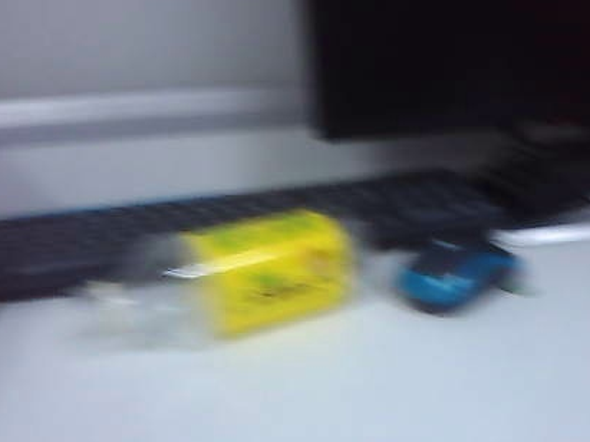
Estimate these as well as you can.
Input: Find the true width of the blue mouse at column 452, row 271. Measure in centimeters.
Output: About 4.3 cm.
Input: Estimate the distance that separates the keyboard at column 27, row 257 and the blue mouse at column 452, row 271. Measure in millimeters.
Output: The distance is about 301 mm.
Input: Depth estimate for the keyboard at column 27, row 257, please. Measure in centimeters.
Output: Close to 46.4 cm.
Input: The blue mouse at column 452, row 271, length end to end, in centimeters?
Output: Maybe 7.9 cm.
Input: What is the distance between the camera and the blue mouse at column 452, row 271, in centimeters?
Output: The blue mouse at column 452, row 271 sits about 40.9 cm away.
